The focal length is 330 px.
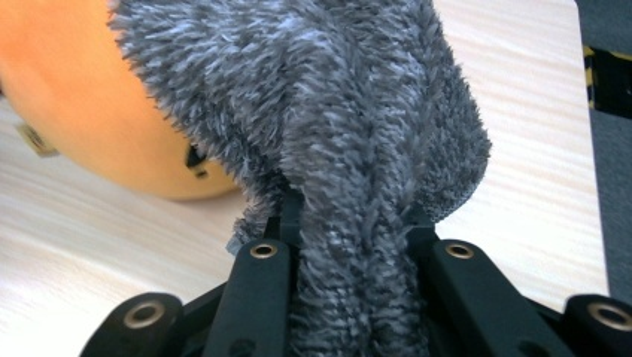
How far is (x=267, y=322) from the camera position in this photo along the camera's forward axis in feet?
0.17

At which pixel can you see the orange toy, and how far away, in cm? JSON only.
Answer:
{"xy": [81, 97], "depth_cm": 12.8}

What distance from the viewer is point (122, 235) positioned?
197 millimetres

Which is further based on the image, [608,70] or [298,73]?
[608,70]

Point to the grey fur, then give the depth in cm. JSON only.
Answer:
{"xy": [351, 134], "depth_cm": 7.2}

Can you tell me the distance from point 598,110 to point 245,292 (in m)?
1.43

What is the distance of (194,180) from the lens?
0.16 metres

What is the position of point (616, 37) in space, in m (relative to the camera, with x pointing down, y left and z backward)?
(-0.558, -1.194, -1.282)

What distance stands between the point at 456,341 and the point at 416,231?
0.02 metres

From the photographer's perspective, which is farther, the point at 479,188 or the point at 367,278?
the point at 479,188

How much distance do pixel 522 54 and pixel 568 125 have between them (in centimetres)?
8.2

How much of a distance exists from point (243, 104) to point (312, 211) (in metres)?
0.03

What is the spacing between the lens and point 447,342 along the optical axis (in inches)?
2.49

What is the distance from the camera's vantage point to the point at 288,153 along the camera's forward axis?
78 mm

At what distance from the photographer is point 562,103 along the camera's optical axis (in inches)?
10.36

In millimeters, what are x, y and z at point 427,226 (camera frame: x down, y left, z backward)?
(11, -26, -76)

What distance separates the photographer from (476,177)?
0.342 feet

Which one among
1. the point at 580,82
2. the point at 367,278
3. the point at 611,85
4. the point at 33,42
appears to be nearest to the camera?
the point at 367,278

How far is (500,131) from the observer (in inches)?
9.72
